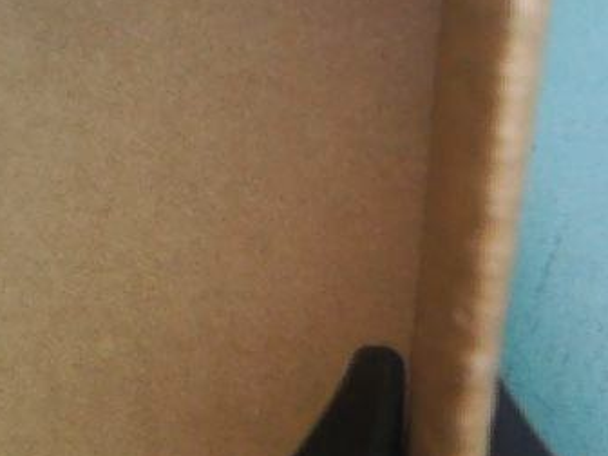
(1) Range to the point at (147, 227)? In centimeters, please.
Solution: Approximately 16.7 centimeters
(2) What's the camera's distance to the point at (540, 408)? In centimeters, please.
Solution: Approximately 33.1 centimeters
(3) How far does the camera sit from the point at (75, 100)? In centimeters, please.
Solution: Approximately 16.3 centimeters
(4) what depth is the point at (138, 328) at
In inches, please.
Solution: Approximately 6.8 inches
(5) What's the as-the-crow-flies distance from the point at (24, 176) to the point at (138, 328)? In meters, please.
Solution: Approximately 0.034 meters
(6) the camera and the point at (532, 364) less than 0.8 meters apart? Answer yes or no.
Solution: Yes
